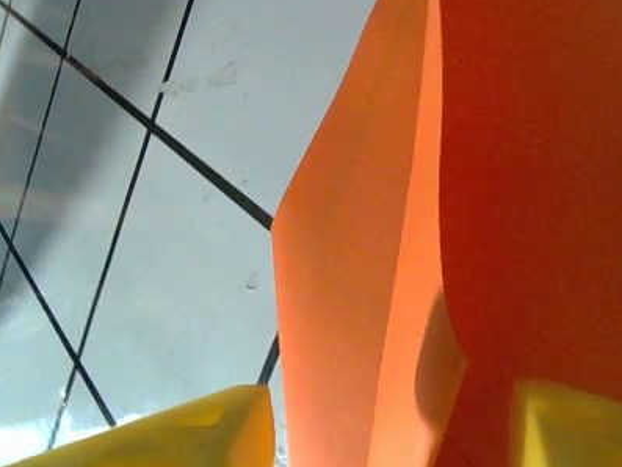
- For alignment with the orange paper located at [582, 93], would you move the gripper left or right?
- Right
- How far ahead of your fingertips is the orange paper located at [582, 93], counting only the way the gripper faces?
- ~3.9cm
